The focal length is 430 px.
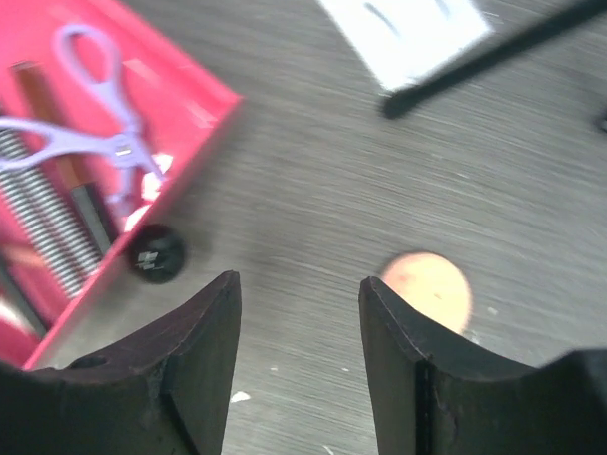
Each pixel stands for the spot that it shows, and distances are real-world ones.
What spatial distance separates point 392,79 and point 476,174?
0.281 ft

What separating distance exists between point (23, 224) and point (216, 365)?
15.8cm

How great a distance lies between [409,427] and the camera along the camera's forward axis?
79mm

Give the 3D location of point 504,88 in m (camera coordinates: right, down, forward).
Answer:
(0.139, -0.096, 0.298)

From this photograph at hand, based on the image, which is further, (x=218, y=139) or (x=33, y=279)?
(x=218, y=139)

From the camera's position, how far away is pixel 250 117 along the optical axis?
289 mm

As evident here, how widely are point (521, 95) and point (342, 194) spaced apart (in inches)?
5.66

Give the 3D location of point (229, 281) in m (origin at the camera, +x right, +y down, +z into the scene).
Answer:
(-0.023, 0.017, 0.133)

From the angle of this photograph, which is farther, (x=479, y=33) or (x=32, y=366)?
(x=479, y=33)

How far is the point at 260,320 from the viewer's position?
0.897 ft

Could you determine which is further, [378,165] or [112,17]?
[378,165]

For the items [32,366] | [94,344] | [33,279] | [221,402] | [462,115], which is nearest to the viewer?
[221,402]

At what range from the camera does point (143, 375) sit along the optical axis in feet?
0.208

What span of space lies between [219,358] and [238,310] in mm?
35

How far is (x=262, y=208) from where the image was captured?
282 mm

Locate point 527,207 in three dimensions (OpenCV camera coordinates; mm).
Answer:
(151, -14, 288)

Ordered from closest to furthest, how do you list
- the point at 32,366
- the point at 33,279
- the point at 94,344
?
the point at 32,366 → the point at 33,279 → the point at 94,344

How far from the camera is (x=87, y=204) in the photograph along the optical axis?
0.716 feet

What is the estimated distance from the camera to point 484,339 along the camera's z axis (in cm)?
27.6

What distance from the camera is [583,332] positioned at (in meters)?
0.278

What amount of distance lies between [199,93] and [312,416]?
0.662ft

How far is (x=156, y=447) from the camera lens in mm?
67

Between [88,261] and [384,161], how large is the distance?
18.8 centimetres
